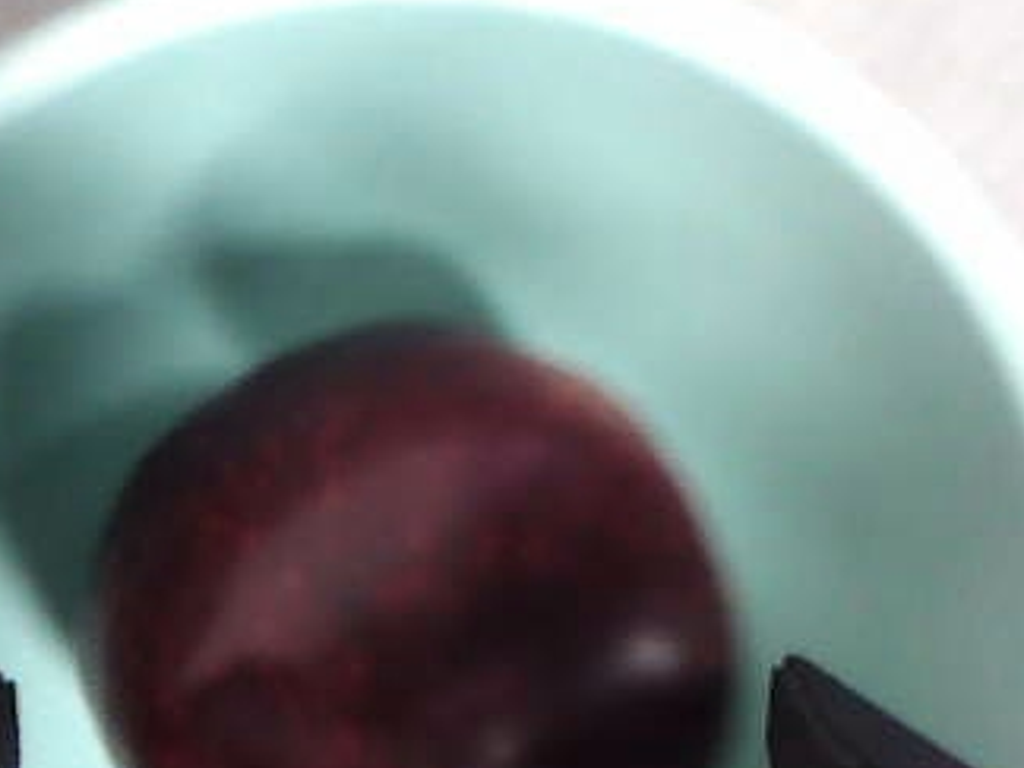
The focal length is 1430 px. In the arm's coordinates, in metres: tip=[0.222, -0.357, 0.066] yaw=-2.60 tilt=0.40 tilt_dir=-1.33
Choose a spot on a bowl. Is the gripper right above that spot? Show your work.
Bowl: at (260, 153)
Spot straight below the gripper: (411, 706)
Offset right in the picture ≈ -0.012 m
Offset up in the picture ≈ 0.052 m
Picture right, in the arm's axes = (cos(yaw), sin(yaw)) = (cos(-2.60), sin(-2.60)) = (-0.857, -0.516)
Picture up, in the arm's axes = (-sin(yaw), cos(yaw)) = (0.516, -0.857)
Move = offset right × picture right + offset up × picture up = -0.012 × (-0.857, -0.516) + 0.052 × (0.516, -0.857) = (0.037, -0.038) m
New position = tip + move = (0.222, -0.357) + (0.037, -0.038) = (0.259, -0.395) m
Distance to move = √(0.037² + (-0.038)²) = 0.053 m
Lined up (within 0.02 m)? 0.053 ≥ 0.02, so no
